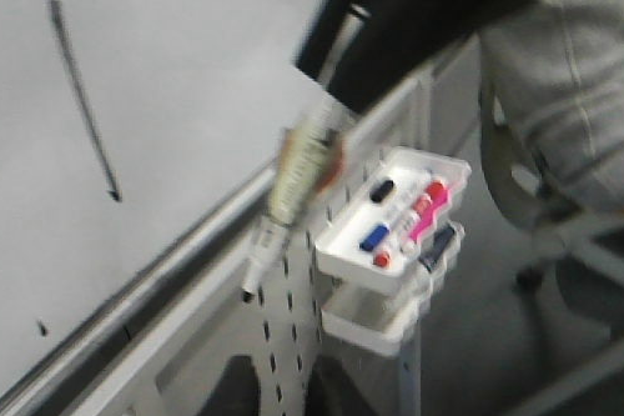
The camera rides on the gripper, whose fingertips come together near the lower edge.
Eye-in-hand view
Operator: Left or right: which way must the jaws travel to line up with the whiteboard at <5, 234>?
Robot: left
Operator: Left/right offset of the white tray at <341, 259> with respect to the end effector, in mm?
Robot: right by 58
Operator: How much further along its pointing direction must the tool tip go to reach the level of the whiteboard, in mm? Digits only.
Robot: 153
Operator: I need the approach-axis distance from the fingertips to the white tray at <341, 259>. Use mm. Digits only.
Robot: 405
